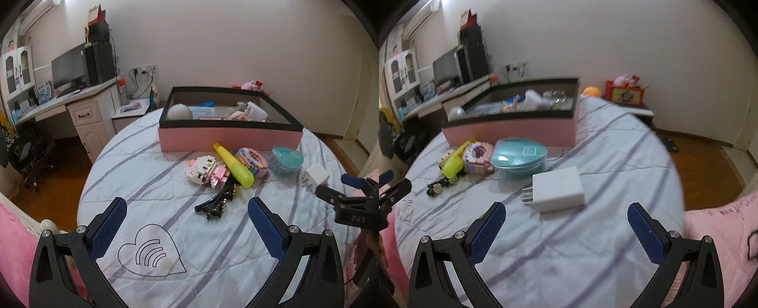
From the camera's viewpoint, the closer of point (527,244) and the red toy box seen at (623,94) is point (527,244).
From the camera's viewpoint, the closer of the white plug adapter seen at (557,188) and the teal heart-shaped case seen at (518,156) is the white plug adapter.
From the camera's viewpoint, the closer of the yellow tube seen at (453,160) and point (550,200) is point (550,200).
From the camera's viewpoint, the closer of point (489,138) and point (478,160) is point (478,160).
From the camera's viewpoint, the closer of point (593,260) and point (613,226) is point (593,260).
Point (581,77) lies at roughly 119.0 cm from the camera.
